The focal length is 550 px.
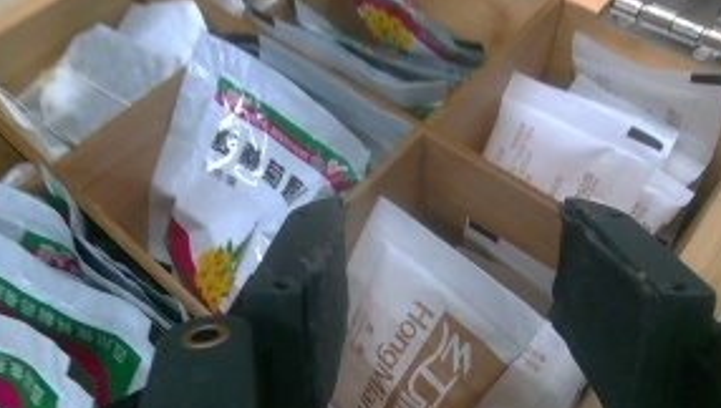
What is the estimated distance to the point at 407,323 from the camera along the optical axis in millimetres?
132

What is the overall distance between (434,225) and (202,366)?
11.3 cm

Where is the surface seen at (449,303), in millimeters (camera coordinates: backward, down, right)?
(-126, 23, 21)

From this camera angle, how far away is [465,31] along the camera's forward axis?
0.651 ft

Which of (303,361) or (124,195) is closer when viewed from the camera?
(303,361)

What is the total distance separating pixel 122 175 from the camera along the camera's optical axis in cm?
16.5

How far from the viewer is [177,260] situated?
0.552 ft

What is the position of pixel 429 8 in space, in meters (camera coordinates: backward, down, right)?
(-0.204, -0.073, 0.026)

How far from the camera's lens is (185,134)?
0.167 m

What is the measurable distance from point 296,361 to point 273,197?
87 millimetres

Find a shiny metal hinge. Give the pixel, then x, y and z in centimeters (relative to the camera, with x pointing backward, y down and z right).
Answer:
(679, 13), at (-15.4, -5.6, 9.4)

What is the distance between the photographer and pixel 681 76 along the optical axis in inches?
5.78

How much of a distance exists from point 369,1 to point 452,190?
7.9cm

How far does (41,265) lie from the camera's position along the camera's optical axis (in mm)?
131

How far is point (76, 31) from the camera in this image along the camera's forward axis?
0.201 metres

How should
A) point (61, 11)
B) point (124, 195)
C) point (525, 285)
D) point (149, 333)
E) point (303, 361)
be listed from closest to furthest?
point (303, 361) → point (149, 333) → point (525, 285) → point (124, 195) → point (61, 11)

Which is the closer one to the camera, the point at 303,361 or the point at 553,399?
the point at 303,361

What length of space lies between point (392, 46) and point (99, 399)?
138 mm
